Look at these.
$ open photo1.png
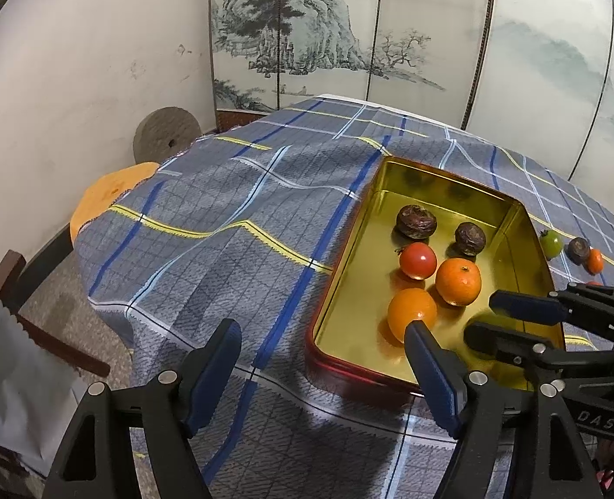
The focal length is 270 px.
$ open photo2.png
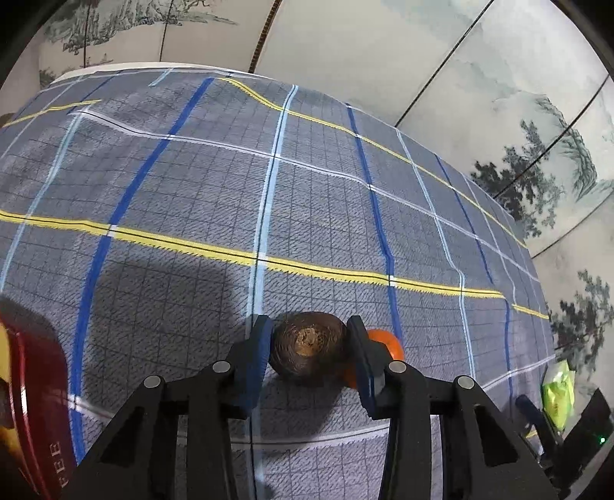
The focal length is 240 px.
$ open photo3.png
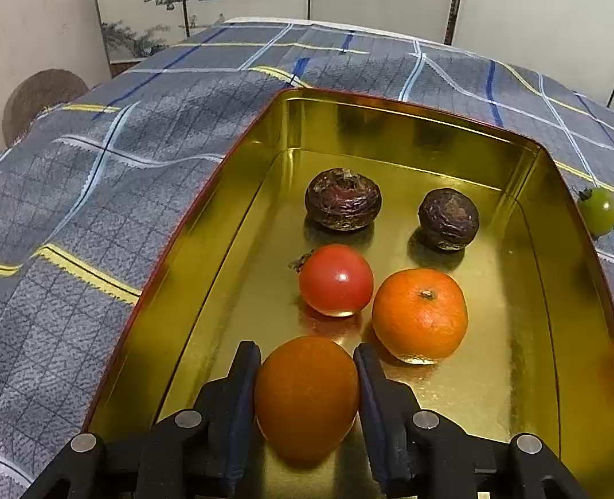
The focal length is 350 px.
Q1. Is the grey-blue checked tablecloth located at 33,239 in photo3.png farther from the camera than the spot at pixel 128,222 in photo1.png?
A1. no

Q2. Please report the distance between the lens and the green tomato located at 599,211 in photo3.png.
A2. 184 mm

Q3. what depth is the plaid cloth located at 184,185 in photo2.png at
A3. 151 mm

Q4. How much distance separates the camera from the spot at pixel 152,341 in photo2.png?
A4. 100 mm

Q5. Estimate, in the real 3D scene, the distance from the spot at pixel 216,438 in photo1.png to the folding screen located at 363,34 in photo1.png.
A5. 1334 mm

